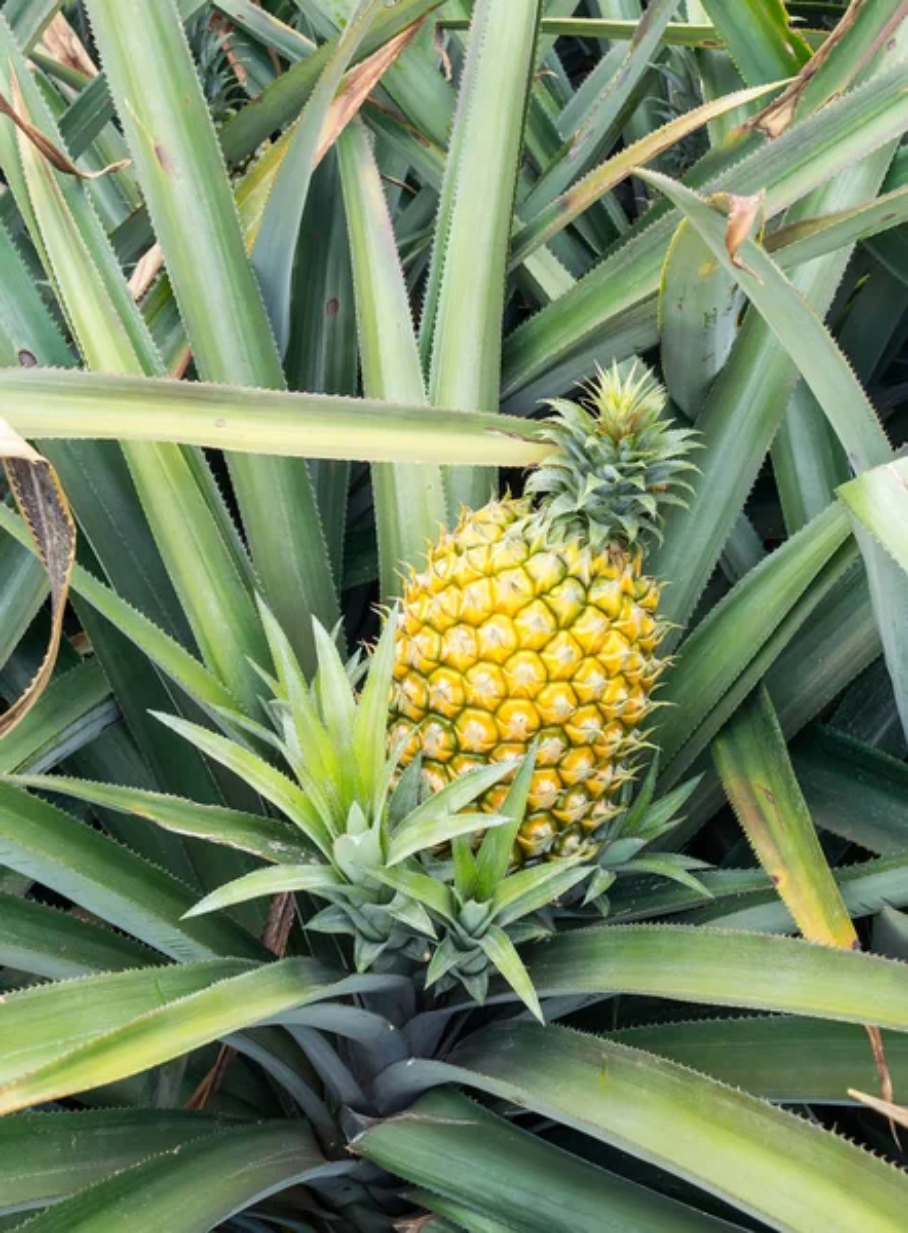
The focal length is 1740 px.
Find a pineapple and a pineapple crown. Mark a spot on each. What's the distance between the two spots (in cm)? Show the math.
Pineapple: pixel (547, 619), depth ≈ 89.5 cm
Pineapple crown: pixel (611, 461), depth ≈ 89.0 cm
Offset in the image plane ≈ 8.7 cm
Depth offset = 89.5 − 89.0 = 0.5 cm
Straight-line distance = √(offset in the image plane² + depth offset²) = √(8.7² + 0.5²) = 8.7 cm
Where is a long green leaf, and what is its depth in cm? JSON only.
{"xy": [389, 362], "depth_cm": 102.9}
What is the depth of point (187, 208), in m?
1.009
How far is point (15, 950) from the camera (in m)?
0.867
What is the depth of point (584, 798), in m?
0.918
